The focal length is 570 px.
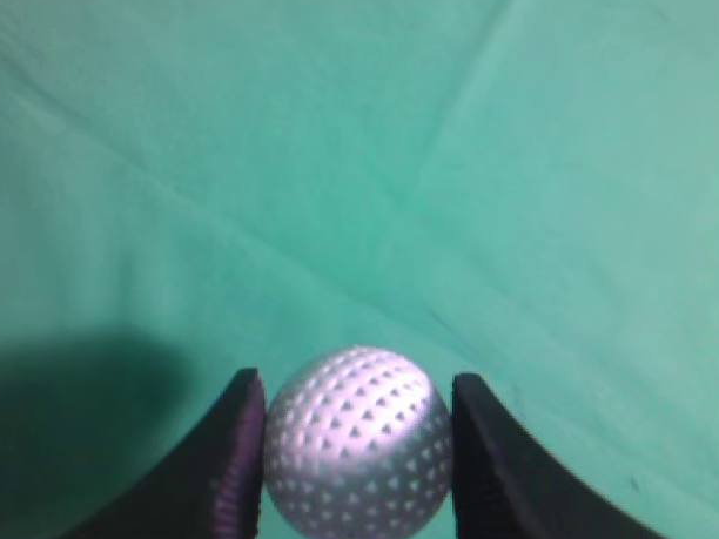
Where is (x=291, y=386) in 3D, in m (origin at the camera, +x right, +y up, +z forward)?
(-0.013, -0.023, 0.115)

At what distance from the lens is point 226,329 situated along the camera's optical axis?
0.774ft

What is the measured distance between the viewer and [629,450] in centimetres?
24.0

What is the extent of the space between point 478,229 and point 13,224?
0.618 ft

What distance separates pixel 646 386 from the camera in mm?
239

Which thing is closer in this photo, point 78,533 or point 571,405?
point 78,533

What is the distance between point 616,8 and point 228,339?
208mm

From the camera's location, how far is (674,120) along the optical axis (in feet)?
0.77

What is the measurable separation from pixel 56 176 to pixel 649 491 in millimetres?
272

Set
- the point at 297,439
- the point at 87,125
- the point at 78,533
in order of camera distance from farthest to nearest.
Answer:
the point at 87,125, the point at 297,439, the point at 78,533

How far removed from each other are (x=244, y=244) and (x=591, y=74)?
15.8 centimetres

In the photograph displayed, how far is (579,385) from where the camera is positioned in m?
0.24

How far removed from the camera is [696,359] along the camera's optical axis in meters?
0.24

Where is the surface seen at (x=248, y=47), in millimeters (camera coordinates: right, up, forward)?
(-45, 91, 233)

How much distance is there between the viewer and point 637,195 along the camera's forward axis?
0.775 ft

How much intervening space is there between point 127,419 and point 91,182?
0.10m

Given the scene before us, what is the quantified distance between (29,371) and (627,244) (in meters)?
0.25

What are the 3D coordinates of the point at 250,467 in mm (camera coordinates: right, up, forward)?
(-18, -33, 97)

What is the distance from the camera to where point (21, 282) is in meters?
0.23

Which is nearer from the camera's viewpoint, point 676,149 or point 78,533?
point 78,533

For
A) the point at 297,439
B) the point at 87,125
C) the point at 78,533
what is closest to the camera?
the point at 78,533

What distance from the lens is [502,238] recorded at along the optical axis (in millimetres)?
236

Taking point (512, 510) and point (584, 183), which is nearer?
point (512, 510)
